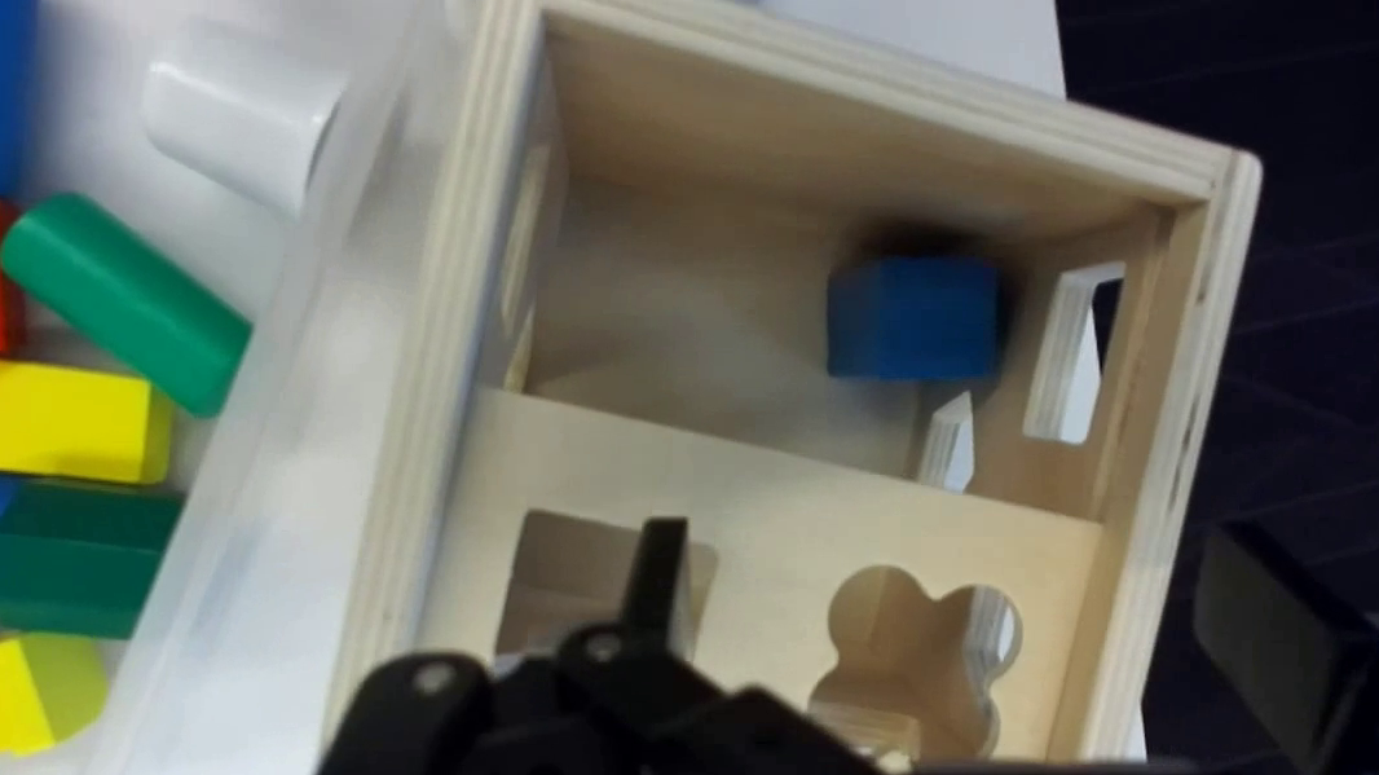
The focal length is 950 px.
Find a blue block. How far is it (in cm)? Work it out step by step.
Pixel: (919, 316)
Opposite edges: (915, 258), (915, 381)
Apparent span = 381 - 258 = 123 px
Physical span: about 3.1 cm
Distance from the camera = focal length * physical span / apparent span = 950 * 3.1 / 123 = 23.9 cm
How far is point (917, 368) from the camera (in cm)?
24.5
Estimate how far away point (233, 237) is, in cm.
26.5
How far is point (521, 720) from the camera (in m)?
0.112
